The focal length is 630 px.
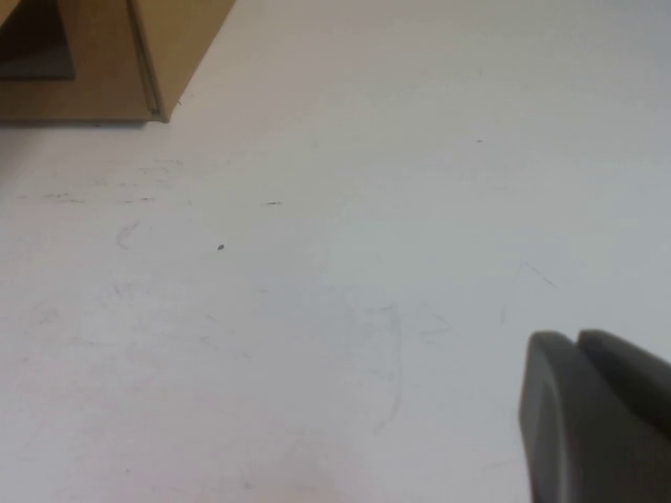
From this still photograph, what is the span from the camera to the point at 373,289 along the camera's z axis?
0.21 m

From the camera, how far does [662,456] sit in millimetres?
63

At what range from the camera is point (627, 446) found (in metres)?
0.07

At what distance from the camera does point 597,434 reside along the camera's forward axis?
0.07 meters

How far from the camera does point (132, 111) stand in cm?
29.8

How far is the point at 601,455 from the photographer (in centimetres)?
6.3

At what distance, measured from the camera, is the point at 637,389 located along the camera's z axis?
88 millimetres

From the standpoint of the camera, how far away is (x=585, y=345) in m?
0.11

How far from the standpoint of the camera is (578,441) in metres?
0.07

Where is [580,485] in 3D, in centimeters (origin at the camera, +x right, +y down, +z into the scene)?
(2.1, 1.9, 5.3)
